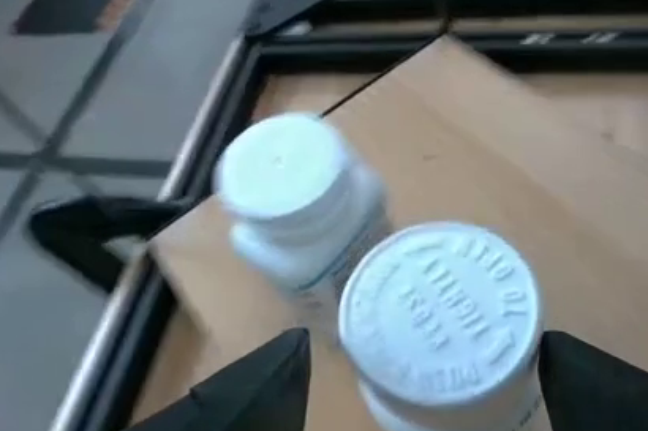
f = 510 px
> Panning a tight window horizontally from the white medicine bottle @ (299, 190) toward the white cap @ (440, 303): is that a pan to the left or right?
Right
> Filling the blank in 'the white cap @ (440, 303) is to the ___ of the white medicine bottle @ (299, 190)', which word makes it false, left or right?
Left
